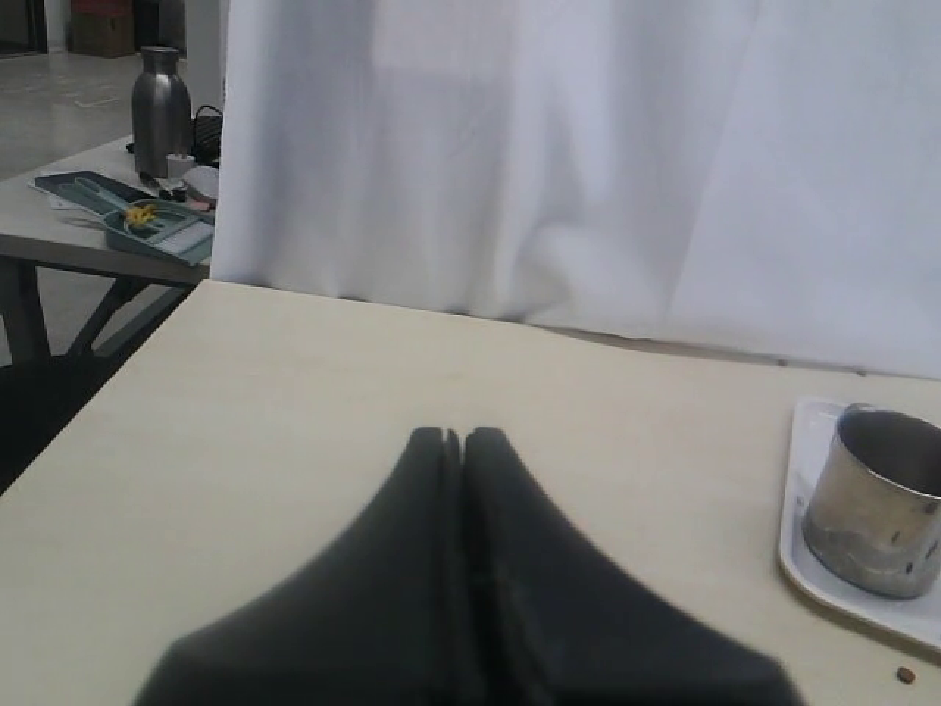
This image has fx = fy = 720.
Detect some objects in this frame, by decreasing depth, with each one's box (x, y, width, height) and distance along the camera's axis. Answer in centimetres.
- metal water bottle: [132, 46, 61, 132]; 97.4 cm
- white curtain: [213, 0, 728, 377]; 63.0 cm
- white tray: [779, 397, 162, 255]; 60.1 cm
- metal cup: [803, 404, 138, 195]; 41.2 cm

